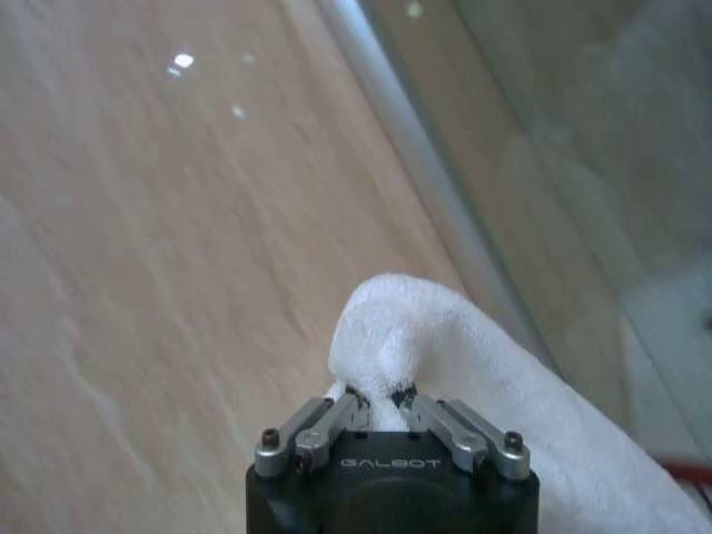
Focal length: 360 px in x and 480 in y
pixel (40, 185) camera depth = 0.185 m
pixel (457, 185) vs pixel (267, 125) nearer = Pixel (267, 125)
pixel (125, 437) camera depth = 0.172 m
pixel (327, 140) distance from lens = 0.359 m
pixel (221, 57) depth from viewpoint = 0.302 m
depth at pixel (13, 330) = 0.160 m
